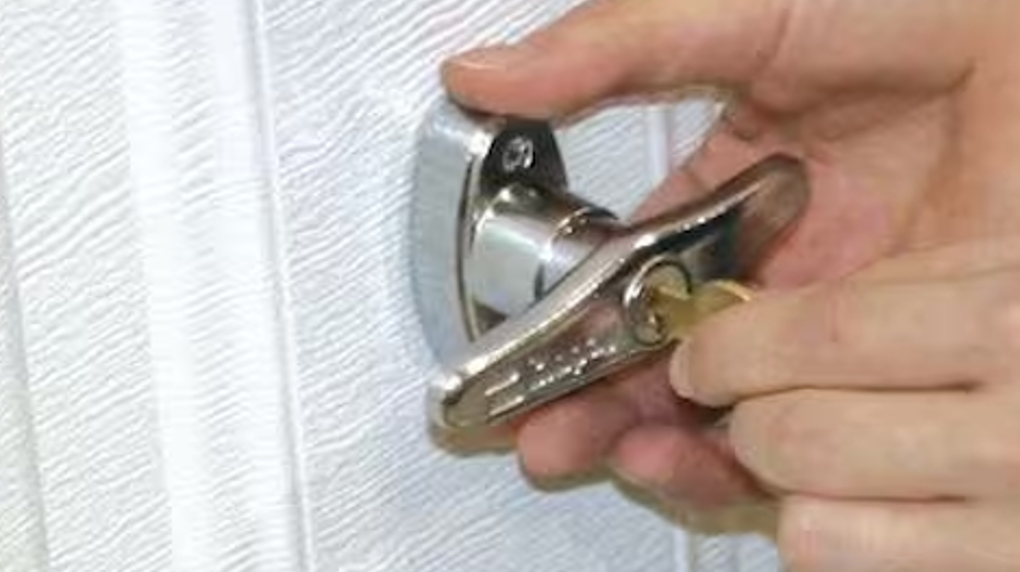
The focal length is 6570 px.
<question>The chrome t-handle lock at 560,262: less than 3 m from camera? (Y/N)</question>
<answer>Y</answer>
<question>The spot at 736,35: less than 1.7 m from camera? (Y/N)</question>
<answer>Y</answer>
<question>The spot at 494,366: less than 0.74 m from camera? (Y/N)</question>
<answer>N</answer>
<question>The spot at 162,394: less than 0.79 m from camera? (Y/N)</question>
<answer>N</answer>
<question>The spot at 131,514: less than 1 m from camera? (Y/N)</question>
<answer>N</answer>
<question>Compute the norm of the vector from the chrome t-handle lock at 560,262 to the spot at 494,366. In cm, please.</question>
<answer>About 3.2 cm.</answer>
